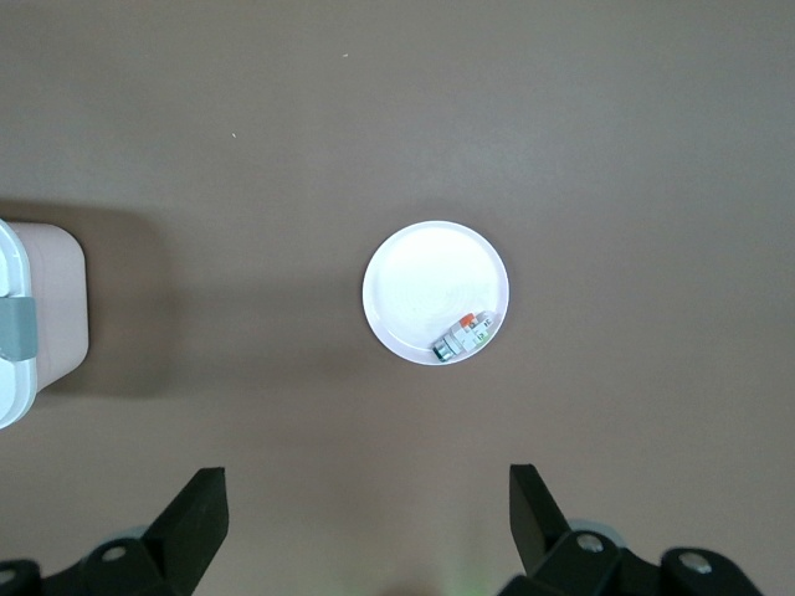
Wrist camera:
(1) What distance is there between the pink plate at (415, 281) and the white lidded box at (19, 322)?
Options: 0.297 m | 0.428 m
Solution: 0.428 m
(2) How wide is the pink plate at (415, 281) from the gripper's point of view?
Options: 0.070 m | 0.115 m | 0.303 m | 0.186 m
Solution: 0.186 m
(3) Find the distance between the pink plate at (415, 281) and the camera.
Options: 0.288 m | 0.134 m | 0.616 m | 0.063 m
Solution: 0.616 m
